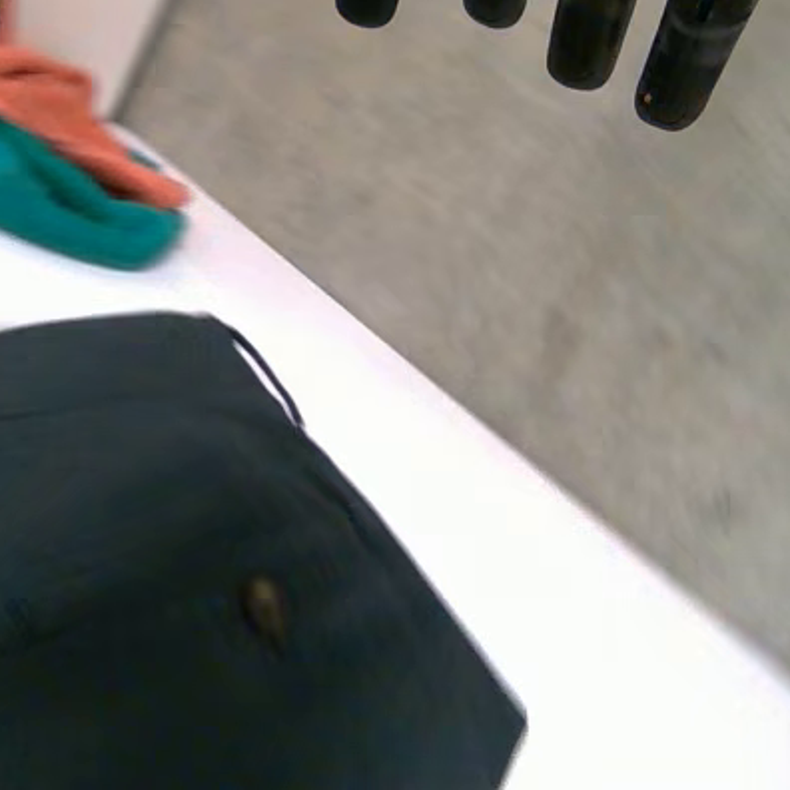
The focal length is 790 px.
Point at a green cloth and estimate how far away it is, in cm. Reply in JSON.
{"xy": [16, 186], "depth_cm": 52.4}
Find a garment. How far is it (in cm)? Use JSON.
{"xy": [52, 555], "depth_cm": 26.6}
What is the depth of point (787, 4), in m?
0.585
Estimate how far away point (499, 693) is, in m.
0.372
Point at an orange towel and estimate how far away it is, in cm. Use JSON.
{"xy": [30, 90], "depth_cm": 61.3}
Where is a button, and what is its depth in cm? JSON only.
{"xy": [264, 609], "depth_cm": 32.8}
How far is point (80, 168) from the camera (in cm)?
58.5
